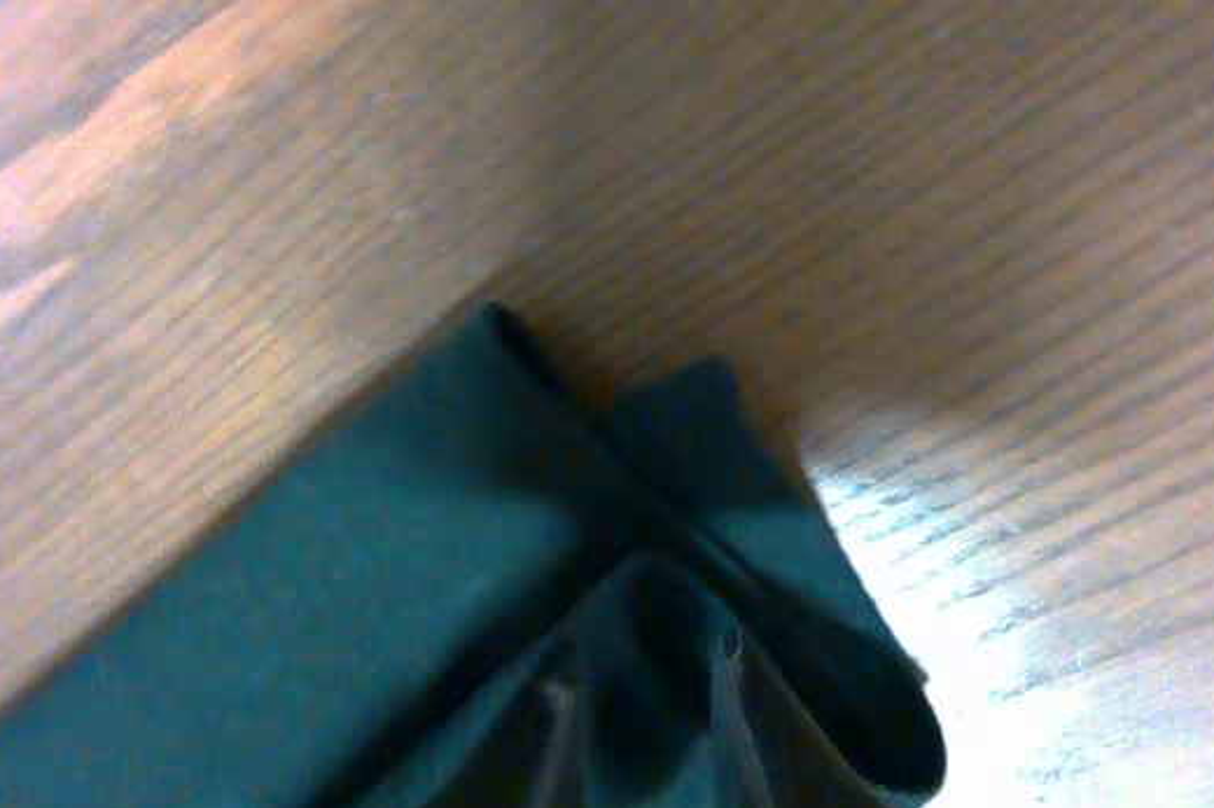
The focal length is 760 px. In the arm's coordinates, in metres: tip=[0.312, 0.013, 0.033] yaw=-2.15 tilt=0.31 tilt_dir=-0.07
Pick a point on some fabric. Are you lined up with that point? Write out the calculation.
Fabric: at (519, 631)
Where the gripper would land: (682, 573)
Gap right in the image ≈ -0.032 m
Gap up in the image ≈ -0.015 m
Image right, in the arm's axes = (cos(yaw), sin(yaw)) = (cos(-2.15), sin(-2.15)) = (-0.547, -0.837)
Image up, in the arm's axes = (-sin(yaw), cos(yaw)) = (0.837, -0.547)
Move = gap right × image right + gap up × image up = -0.032 × (-0.547, -0.837) + (-0.015) × (0.837, -0.547) = (0.005, 0.035) m
New position = tip + move = (0.312, 0.013) + (0.005, 0.035) = (0.317, 0.048) m
Distance to move = √(0.005² + 0.035²) = 0.035 m
Lined up (within 0.02 m)? 0.035 ≥ 0.02, so no
